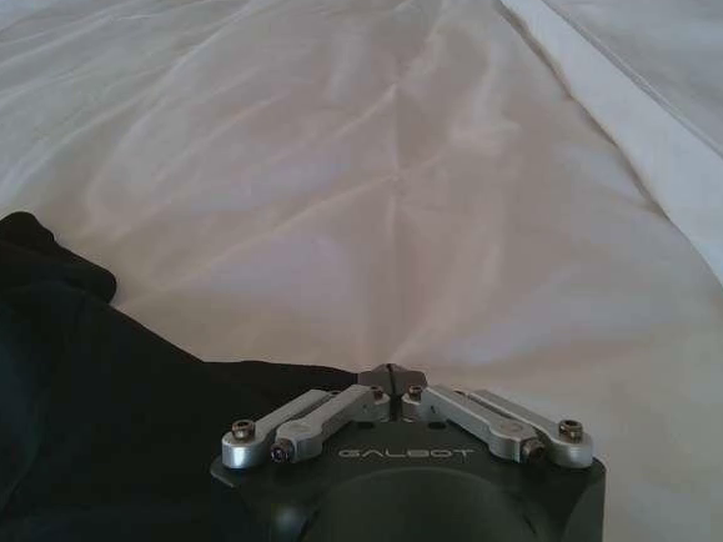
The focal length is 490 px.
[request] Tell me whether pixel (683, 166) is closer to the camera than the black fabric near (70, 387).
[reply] No.
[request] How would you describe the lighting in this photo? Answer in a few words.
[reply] Dim and soft
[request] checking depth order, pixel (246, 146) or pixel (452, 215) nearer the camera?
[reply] Pixel (452, 215).
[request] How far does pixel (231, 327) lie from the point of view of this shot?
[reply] 25.0 centimeters.
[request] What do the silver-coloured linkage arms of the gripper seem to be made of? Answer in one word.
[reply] Metal
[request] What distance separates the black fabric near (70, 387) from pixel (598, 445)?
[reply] 20.0 centimeters.
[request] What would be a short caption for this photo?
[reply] Robot gripper beside dark cloth on pale sheet
